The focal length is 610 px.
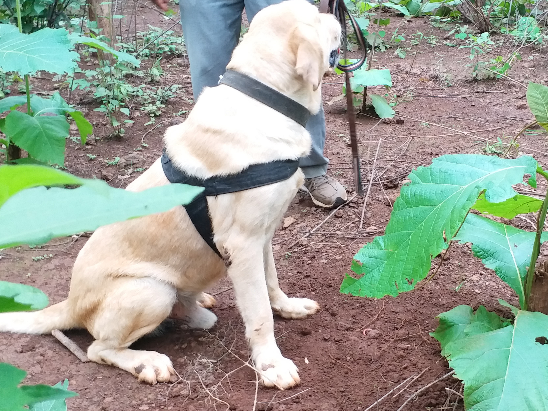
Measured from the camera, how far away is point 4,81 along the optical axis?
5660mm

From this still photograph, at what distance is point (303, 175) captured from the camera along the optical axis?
3.16 m

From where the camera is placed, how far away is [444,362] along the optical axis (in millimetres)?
2525

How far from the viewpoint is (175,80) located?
6628mm

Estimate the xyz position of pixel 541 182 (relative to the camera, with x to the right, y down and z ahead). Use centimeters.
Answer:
(185, -16, 400)

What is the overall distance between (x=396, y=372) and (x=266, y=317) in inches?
24.0

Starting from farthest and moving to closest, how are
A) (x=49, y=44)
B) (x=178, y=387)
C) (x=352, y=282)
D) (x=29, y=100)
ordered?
(x=29, y=100) > (x=49, y=44) > (x=178, y=387) > (x=352, y=282)

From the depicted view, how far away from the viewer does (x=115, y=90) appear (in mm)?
5497

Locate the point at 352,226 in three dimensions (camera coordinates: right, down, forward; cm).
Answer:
(50, 13, 379)

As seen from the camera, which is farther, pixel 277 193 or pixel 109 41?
pixel 109 41

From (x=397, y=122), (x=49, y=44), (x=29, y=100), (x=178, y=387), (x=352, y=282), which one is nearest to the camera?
(x=352, y=282)

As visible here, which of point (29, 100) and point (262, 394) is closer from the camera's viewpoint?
point (262, 394)

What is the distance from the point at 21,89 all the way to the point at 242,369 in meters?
4.49

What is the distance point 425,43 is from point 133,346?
5.92m

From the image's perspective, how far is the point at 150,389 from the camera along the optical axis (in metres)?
2.69

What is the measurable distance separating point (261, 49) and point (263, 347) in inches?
51.3

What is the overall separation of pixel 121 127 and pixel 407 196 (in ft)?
12.4

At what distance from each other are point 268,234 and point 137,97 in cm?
369

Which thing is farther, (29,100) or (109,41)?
(109,41)

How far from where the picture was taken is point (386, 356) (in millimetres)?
2656

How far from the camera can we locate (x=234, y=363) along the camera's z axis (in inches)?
111

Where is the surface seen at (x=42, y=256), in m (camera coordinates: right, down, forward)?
(-1.37, 0.31, 3.83)

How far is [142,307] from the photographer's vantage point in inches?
107
